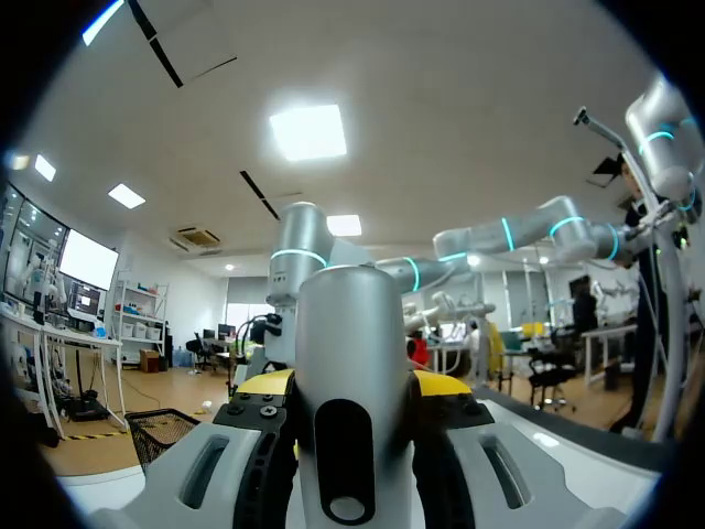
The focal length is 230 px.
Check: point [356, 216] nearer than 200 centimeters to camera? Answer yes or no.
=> No
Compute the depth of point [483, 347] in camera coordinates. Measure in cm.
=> Depth: 195.4 centimeters.
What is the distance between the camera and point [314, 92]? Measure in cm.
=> The camera is 138.8 centimeters from point [314, 92].
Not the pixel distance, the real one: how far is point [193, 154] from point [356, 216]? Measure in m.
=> Approximately 2.307 meters.
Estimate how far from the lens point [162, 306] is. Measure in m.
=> Roughly 3.567 meters.
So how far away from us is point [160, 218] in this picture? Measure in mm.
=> About 2716 millimeters from the camera.
